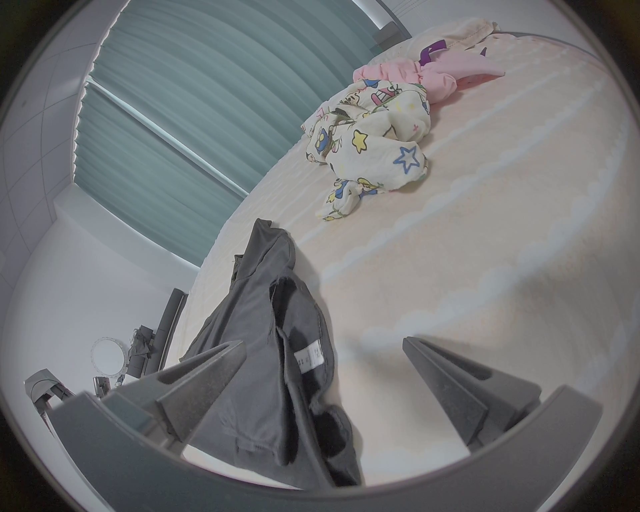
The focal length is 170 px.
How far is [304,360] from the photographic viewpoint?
131mm

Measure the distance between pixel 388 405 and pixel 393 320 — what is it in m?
0.054

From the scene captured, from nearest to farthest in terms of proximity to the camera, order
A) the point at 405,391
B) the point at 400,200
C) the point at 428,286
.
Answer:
the point at 405,391, the point at 428,286, the point at 400,200

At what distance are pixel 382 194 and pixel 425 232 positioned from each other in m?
0.075

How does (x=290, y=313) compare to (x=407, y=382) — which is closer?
(x=407, y=382)

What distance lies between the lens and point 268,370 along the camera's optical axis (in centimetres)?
14.9

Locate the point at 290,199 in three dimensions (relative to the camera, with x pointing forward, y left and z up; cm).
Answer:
(39.0, 6.7, 13.4)

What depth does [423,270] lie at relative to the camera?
0.359 feet

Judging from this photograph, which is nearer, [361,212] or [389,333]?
[389,333]

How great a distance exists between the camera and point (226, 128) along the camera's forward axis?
111.0 cm

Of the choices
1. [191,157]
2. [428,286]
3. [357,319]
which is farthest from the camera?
[191,157]

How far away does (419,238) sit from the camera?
122mm

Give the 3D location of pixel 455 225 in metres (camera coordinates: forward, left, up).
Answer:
(0.105, -0.099, 0.023)

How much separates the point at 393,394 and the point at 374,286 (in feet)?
0.252

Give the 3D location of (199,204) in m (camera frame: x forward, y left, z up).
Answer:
(1.612, 1.305, 0.562)

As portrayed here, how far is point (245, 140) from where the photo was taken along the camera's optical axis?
1.210 meters

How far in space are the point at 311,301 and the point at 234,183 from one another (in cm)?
171.5

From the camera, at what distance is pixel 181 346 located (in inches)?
21.27

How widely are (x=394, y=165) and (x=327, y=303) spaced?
138mm

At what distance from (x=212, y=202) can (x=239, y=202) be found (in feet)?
1.022

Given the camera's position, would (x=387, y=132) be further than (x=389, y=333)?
Yes

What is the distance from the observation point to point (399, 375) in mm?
86

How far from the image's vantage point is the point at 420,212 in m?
0.132
